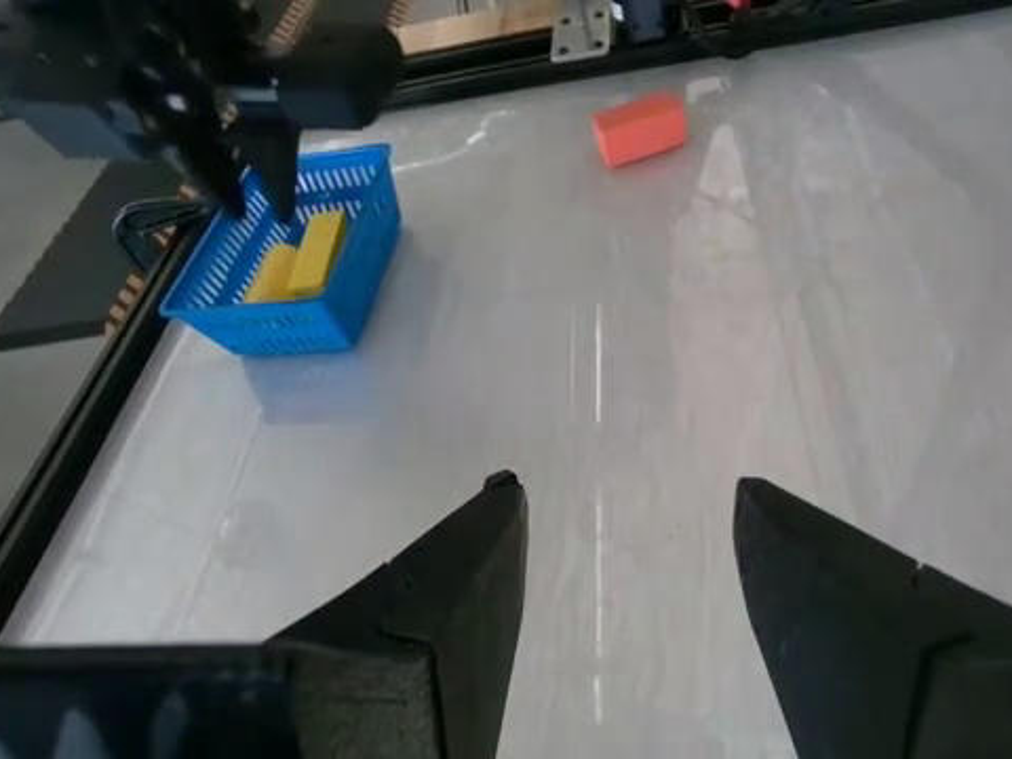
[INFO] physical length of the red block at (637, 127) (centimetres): 6.4
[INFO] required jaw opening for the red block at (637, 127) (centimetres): 3.8
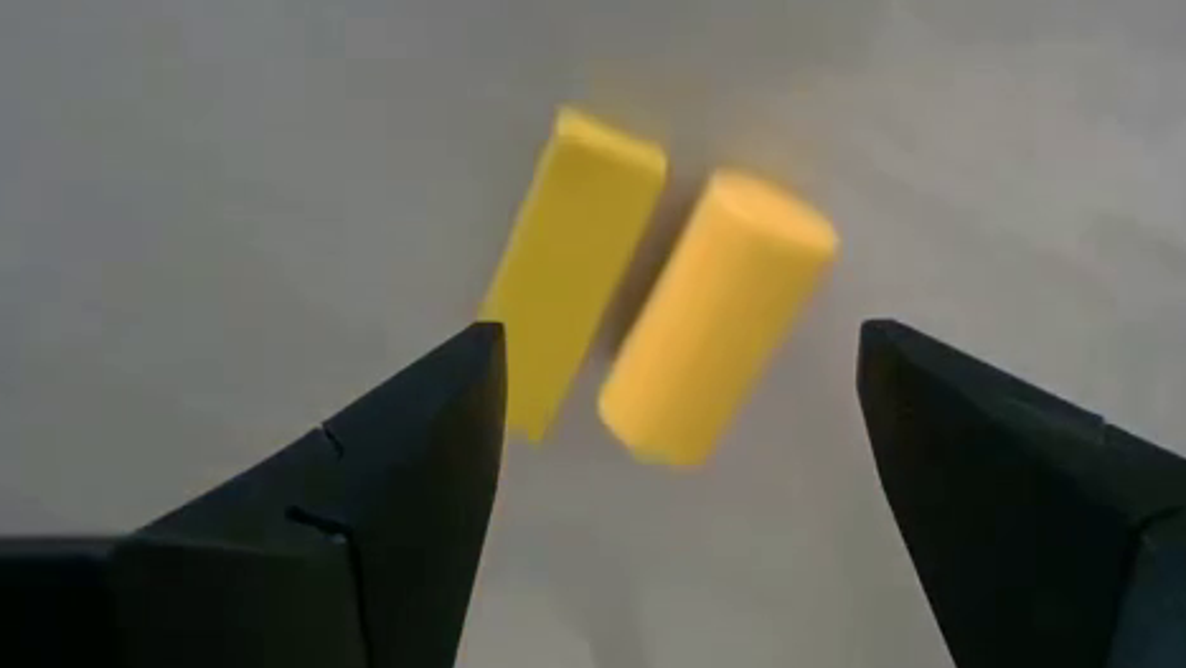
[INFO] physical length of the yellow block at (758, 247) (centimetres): 6.4
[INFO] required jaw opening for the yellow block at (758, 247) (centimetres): 2.8
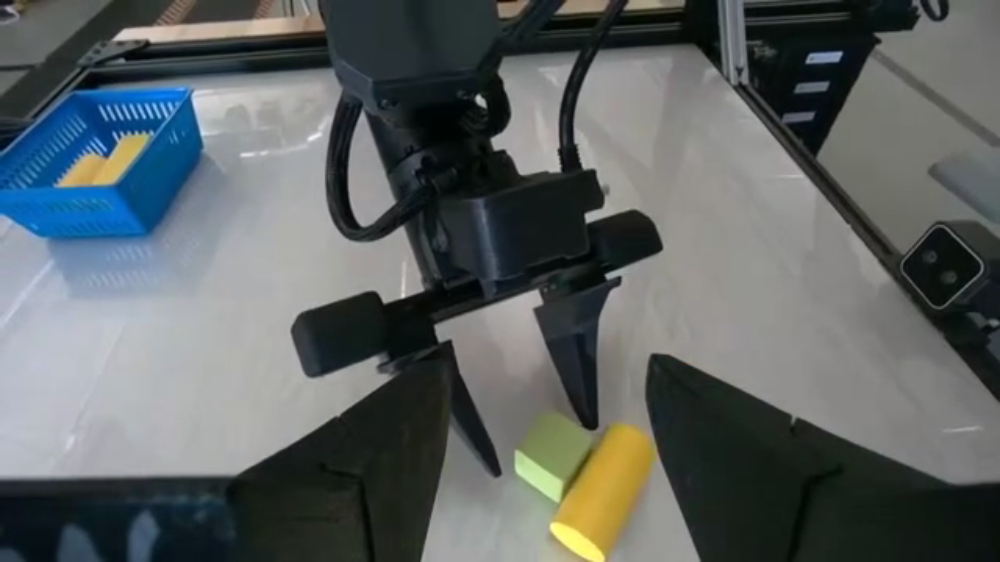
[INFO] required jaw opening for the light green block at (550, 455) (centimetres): 3.0
